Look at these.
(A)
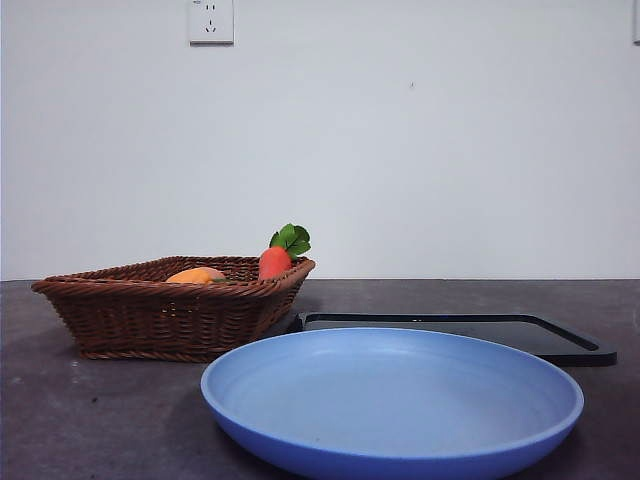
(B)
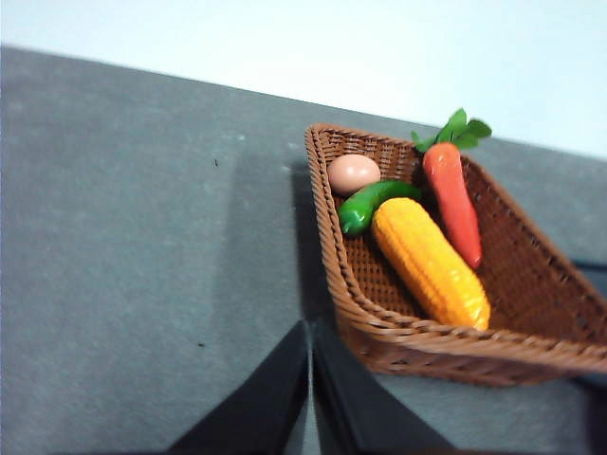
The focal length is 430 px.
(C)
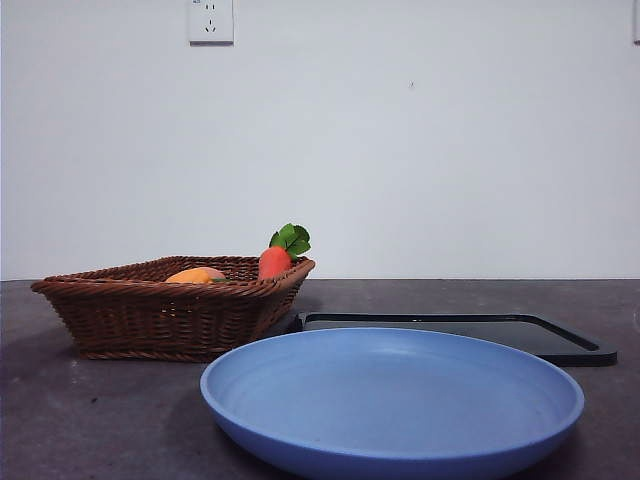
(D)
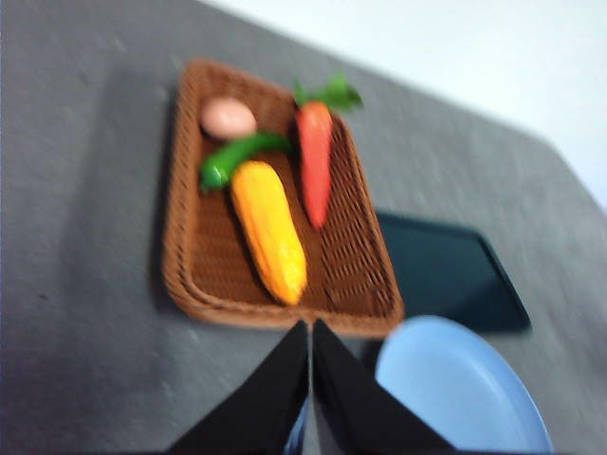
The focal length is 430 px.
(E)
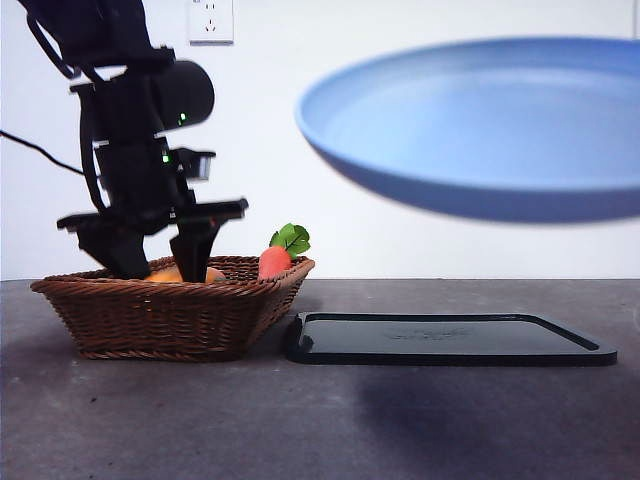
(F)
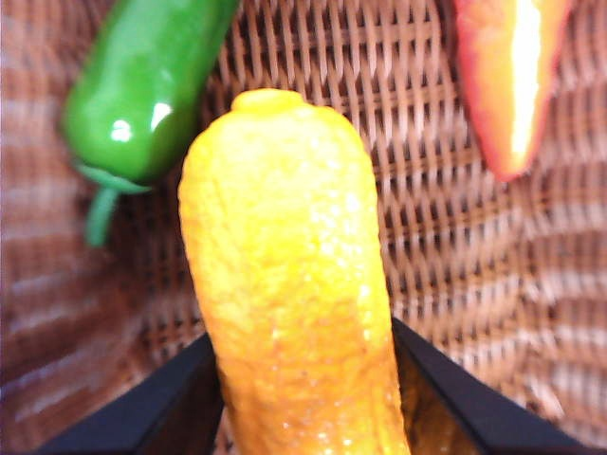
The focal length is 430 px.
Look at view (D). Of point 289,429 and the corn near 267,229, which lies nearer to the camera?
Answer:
Point 289,429
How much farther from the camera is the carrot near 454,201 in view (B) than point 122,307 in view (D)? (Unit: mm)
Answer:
102 millimetres
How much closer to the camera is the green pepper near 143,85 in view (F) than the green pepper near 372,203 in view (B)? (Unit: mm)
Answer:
270 millimetres
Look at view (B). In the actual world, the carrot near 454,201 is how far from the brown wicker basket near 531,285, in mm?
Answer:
109 millimetres
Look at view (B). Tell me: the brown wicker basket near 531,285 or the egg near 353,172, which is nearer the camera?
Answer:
The brown wicker basket
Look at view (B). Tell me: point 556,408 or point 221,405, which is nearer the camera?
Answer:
Point 221,405
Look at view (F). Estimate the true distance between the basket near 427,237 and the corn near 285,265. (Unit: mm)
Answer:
75 millimetres
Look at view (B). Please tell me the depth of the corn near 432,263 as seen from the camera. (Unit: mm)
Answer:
301 millimetres
